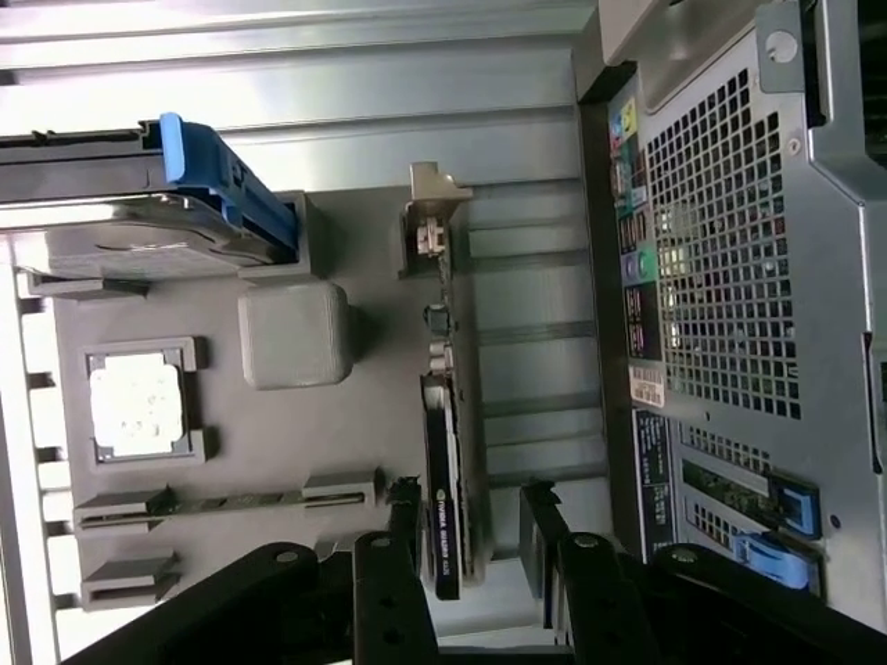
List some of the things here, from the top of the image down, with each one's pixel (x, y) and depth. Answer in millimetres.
hard drive: [164, 198], 139 mm
gray metal computer case: [736, 205], 179 mm
gray rounded block: [295, 335], 149 mm

